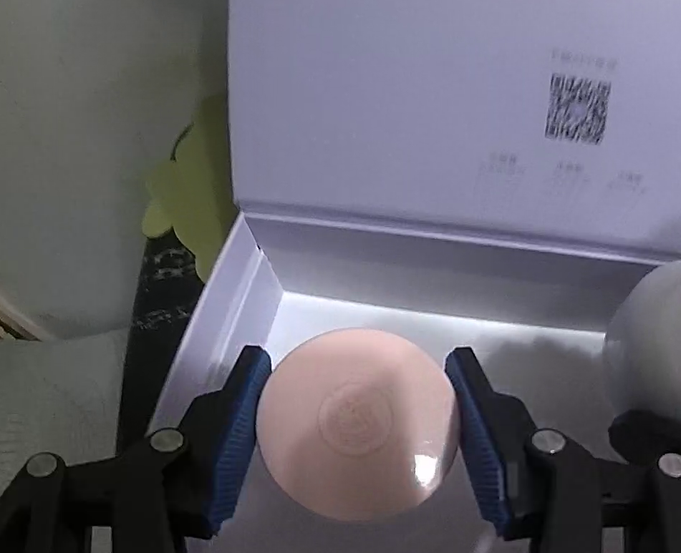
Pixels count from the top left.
Estimate how far from the lens the point located at (357, 424) is. Report lengths in mm. Answer in a sentence.
=> The camera is 101 mm from the point located at (357, 424).
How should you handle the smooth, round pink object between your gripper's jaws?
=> Hold it with a gentle but steady grip, since its smooth surface could slip or get scratched.
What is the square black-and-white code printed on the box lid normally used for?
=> Scanning with a phone or reader
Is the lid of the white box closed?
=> No, it's open.
Out of the spot at (85, 402) and the open white box located at (230, 310), which one is the farther away? Answer in a sentence.
=> I think the spot at (85, 402).
